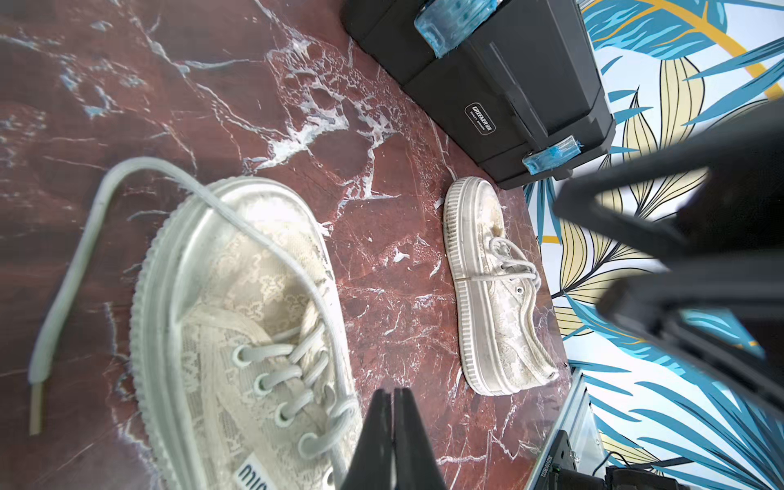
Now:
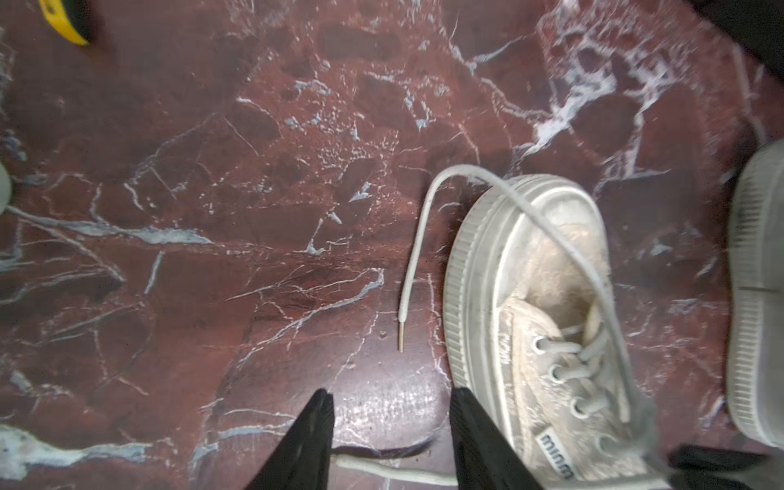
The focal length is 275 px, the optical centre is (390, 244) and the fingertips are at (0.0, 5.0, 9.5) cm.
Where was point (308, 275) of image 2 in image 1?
out of view
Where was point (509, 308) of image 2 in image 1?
[195, 319]
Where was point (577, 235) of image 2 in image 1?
[285, 232]
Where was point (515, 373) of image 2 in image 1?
[206, 399]
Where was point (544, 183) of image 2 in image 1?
[243, 181]
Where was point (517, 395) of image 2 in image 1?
[209, 429]
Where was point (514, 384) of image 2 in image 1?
[204, 415]
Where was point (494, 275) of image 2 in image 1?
[172, 282]
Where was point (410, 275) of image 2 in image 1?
[59, 308]
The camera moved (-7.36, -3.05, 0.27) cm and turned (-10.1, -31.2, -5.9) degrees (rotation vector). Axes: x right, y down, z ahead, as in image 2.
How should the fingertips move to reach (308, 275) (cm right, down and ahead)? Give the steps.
Same point in image 1: out of view, so can't triangulate
Depth ≈ 16.2 cm
Right of the camera = (x - centre x) × depth / focal length = (308 - 390) × 16.2 / 275 = -4.8 cm
Down from the camera = (y - centre y) × depth / focal length = (275 - 244) × 16.2 / 275 = 1.8 cm
Offset = (right, down, depth) - fingertips = (-4.8, 1.8, 16.2) - (0.0, 5.0, 9.5) = (-4.8, -3.2, 6.7) cm
Would closing now pinch that exact spot? no
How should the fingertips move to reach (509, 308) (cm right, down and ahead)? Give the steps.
Same point in image 1: (195, 319)
Lens distortion: small
With the camera's turn undone = (195, 319) rotated by (10.1, 31.2, 5.9) degrees = (369, 250)
Shift in x = 369 - 509 = -140 px
Pixels from centre = 369 - 390 = -21 px
Depth = (focal length × move right - pixels from centre × move ahead) / shift = (275 × (-7.36) - (-21) × 0.27) / (-140) = (-2024 - (-5.67)) / (-140) = -2018.33 / (-140) = 14.4 cm
Right of the camera ≈ 6.2 cm
Down from the camera ≈ 3.2 cm
Offset = (right, down, depth) - fingertips = (6.2, 3.2, 14.4) - (0.0, 5.0, 9.5) = (6.2, -1.8, 4.9) cm
Would closing now pinch that exact spot? no
